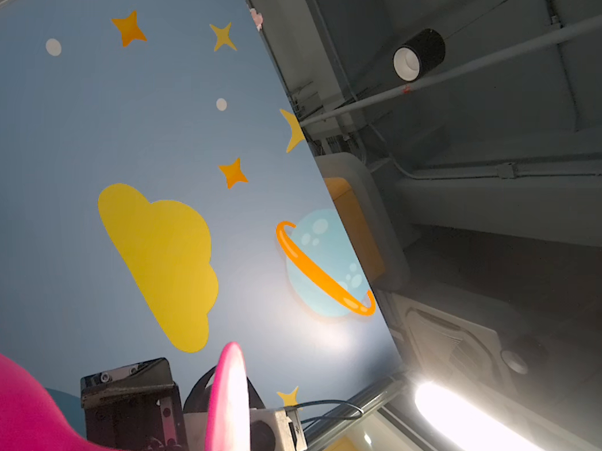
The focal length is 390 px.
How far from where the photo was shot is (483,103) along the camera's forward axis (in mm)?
3129

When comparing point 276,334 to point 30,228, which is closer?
point 30,228

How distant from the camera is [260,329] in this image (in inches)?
32.66

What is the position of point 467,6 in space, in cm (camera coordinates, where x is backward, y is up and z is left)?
(-287.4, 126.2, -97.0)

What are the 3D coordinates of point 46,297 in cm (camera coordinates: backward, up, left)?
(-62.5, -12.6, 47.1)

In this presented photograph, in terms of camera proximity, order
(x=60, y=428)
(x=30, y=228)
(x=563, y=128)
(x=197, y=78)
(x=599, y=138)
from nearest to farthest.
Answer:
(x=60, y=428)
(x=30, y=228)
(x=197, y=78)
(x=599, y=138)
(x=563, y=128)

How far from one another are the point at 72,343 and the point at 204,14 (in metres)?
0.63

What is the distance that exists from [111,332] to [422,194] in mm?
2677

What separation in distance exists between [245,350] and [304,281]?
188 millimetres

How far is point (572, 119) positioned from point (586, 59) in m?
0.32

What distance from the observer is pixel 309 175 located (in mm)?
841

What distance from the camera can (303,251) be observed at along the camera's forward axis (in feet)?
2.80

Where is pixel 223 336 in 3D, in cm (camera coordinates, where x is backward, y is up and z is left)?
(-79.3, -22.3, 16.5)

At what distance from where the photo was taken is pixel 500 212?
8.534ft

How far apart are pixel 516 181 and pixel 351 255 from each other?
1888 mm

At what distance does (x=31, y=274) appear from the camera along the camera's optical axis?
609 mm

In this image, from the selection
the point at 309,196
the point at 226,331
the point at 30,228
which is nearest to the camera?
the point at 30,228

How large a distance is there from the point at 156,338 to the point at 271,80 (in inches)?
20.74

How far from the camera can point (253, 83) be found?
0.76m

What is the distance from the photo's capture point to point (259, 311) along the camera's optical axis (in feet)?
2.70

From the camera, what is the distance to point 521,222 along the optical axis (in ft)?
8.24

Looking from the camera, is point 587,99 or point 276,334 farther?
point 587,99

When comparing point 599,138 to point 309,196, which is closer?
point 309,196
